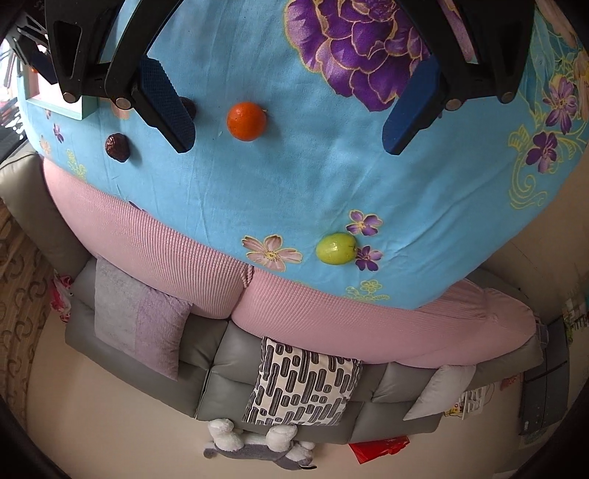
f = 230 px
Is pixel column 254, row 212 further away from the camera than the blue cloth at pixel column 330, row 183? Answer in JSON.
{"answer": true}
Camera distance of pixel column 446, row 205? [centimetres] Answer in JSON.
{"answer_cm": 19.7}
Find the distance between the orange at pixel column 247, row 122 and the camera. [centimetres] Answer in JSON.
{"answer_cm": 17.3}
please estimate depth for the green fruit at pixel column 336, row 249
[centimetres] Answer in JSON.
{"answer_cm": 25.5}
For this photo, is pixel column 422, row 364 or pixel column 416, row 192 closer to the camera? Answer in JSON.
{"answer": "pixel column 416, row 192"}
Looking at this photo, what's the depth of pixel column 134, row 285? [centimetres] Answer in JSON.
{"answer_cm": 58.5}
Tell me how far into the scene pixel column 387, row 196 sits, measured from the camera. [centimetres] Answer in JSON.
{"answer_cm": 21.4}
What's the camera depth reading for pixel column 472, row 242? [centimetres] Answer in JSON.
{"answer_cm": 21.6}
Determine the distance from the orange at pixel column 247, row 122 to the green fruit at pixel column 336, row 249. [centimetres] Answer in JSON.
{"answer_cm": 16.7}
